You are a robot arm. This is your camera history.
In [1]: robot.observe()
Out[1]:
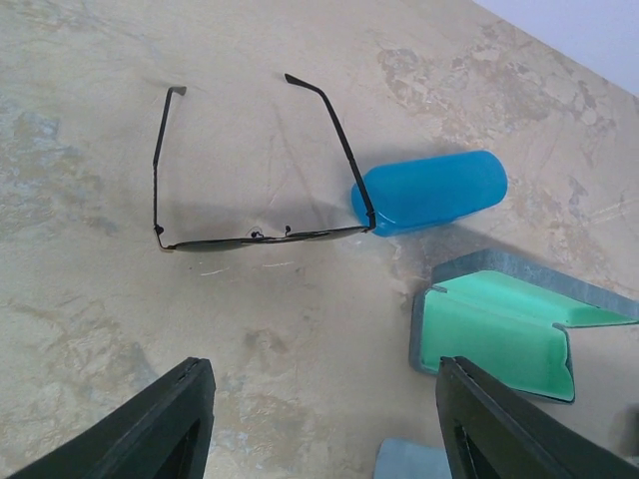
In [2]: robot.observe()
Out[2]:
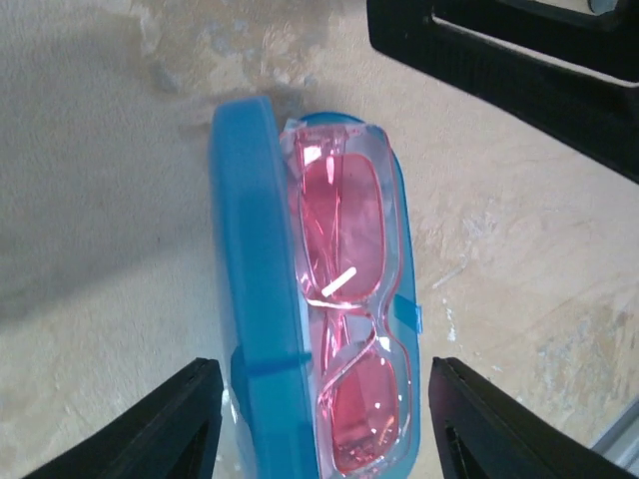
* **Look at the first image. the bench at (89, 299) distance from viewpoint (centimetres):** 23
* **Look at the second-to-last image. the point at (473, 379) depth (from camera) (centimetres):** 8
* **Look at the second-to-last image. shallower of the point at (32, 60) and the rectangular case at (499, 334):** point at (32, 60)
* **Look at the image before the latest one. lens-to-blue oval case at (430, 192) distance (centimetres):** 32
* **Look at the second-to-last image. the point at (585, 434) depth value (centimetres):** 35
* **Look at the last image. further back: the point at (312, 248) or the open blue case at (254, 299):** point at (312, 248)
